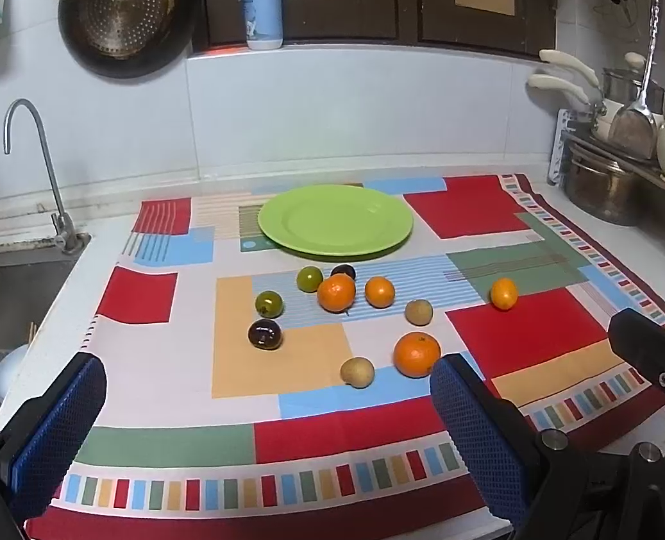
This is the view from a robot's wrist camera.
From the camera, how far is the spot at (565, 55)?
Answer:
Roughly 54.5 cm.
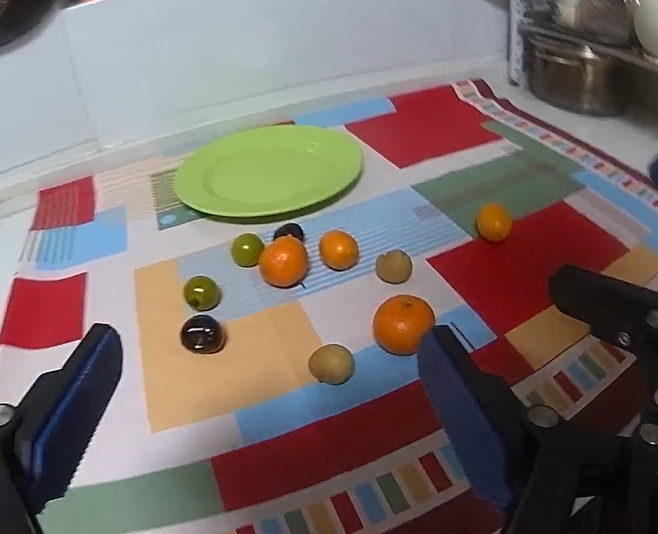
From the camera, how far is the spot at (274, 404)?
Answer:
Roughly 25.9 cm.
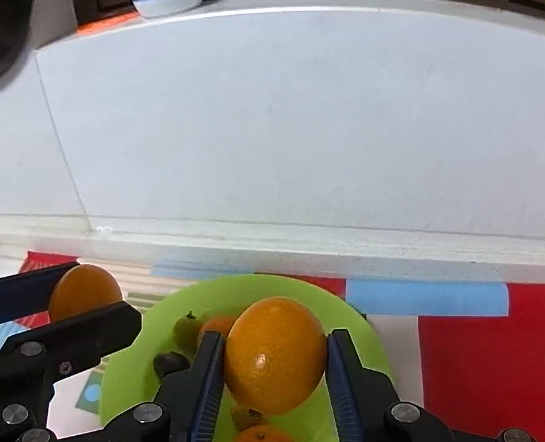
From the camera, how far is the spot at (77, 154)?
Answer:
Roughly 33.1 cm.
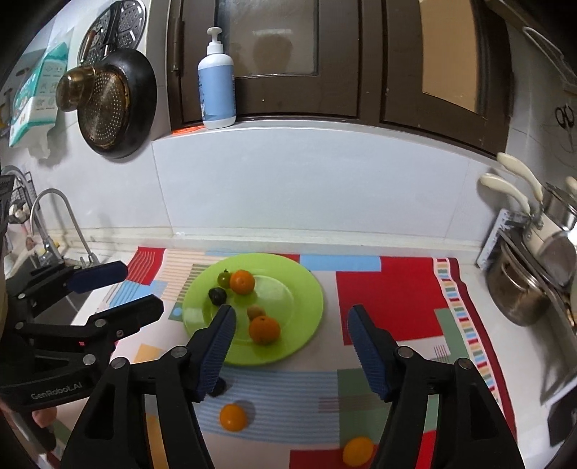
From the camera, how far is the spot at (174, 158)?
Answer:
Roughly 32.9 cm.
